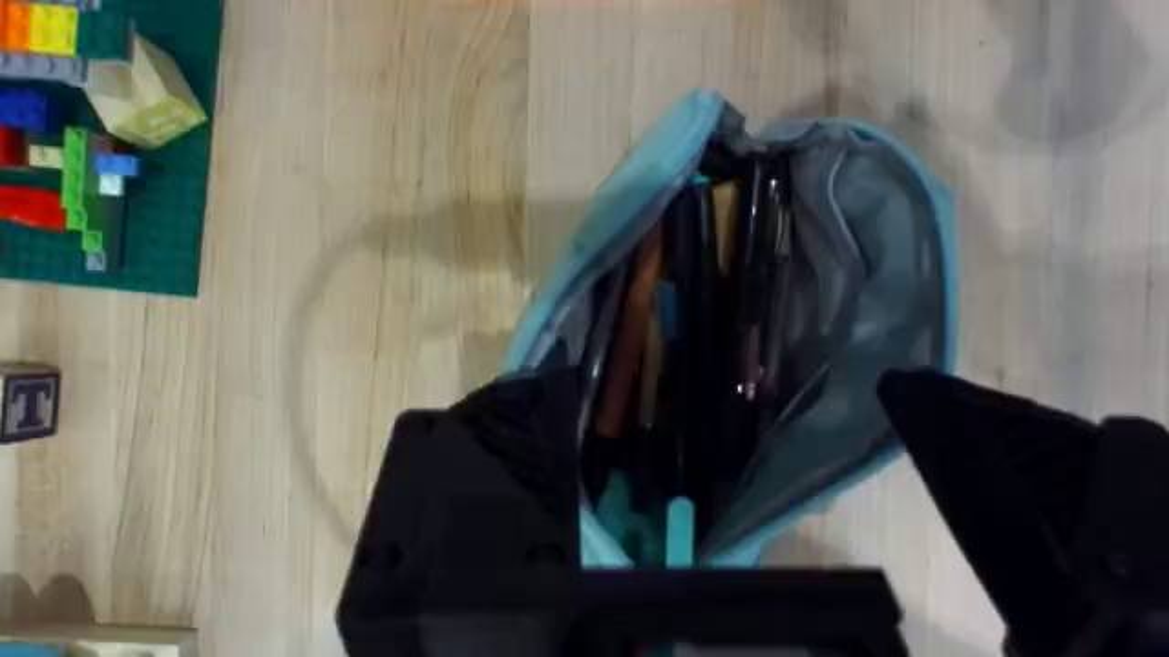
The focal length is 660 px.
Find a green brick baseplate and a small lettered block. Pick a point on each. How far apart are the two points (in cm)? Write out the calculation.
Green brick baseplate: at (165, 234), depth ≈ 29.6 cm
Small lettered block: at (28, 402), depth ≈ 28.3 cm
Offset in the image plane ≈ 8.9 cm
Depth offset = 29.6 − 28.3 = 1.3 cm
Straight-line distance = √(offset in the image plane² + depth offset²) = √(8.9² + 1.3²) = 9.0 cm
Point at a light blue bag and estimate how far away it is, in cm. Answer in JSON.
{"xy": [868, 230], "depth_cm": 22.7}
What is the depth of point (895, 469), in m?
0.293
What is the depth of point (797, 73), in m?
0.291
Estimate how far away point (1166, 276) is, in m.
0.289
